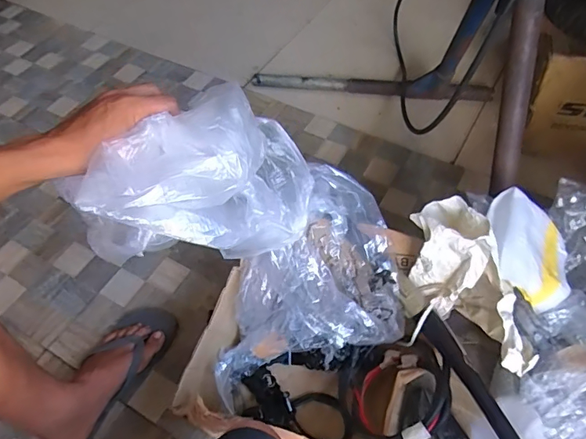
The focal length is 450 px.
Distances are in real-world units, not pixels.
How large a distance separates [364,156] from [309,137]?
14.9 centimetres

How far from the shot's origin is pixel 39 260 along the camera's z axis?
3.081 ft

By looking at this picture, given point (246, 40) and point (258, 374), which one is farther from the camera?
point (246, 40)

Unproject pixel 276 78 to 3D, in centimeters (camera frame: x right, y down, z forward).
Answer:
(-4.6, -39.2, 124.6)

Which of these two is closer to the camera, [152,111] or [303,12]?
[152,111]

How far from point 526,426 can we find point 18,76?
152.5 cm

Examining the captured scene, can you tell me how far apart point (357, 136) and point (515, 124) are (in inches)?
19.32

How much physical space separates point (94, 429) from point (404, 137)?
884 millimetres

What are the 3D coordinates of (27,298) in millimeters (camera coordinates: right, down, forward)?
(-525, 156, 887)

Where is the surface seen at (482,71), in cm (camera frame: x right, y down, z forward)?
(49.5, -38.7, 116.3)

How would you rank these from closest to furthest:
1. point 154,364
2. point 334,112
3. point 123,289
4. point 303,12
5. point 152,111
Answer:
point 152,111
point 154,364
point 123,289
point 334,112
point 303,12

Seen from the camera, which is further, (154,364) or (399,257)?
(154,364)

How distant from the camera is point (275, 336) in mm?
723

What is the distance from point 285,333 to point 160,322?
26.4 cm

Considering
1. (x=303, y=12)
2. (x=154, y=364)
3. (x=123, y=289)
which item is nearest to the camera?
(x=154, y=364)

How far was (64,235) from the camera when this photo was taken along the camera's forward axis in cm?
99.3

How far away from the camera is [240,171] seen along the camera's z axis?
0.432 meters

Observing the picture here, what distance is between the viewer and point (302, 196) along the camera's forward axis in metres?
0.573

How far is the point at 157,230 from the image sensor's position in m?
0.446

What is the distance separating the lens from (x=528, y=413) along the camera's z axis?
0.533m

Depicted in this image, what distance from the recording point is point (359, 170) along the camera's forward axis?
1.073 m

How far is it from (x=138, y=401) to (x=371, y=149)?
0.745m

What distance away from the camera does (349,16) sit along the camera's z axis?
1523mm
